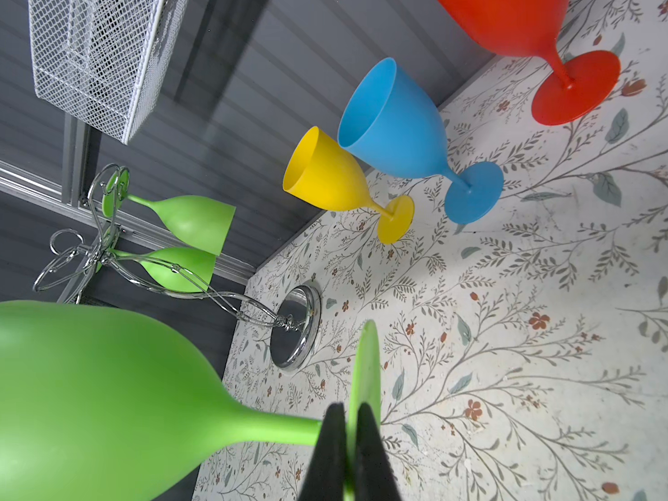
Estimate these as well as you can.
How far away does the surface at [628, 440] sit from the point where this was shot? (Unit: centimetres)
The surface at [628, 440] lies at roughly 17.6 cm from the camera.
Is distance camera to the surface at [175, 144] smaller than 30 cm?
No
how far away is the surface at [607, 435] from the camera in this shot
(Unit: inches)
The surface at [607, 435] has a depth from the camera of 7.3 in.
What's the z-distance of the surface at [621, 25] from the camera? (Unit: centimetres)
Seen from the camera, the surface at [621, 25] lies at a depth of 26.9 cm.
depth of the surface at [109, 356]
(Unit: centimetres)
The estimated depth of the surface at [109, 356] from the camera is 10.8 cm.
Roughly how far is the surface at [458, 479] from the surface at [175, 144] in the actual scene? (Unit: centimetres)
Measured in 3D, the distance from the surface at [458, 479] to the surface at [175, 144] is 67.9 cm.
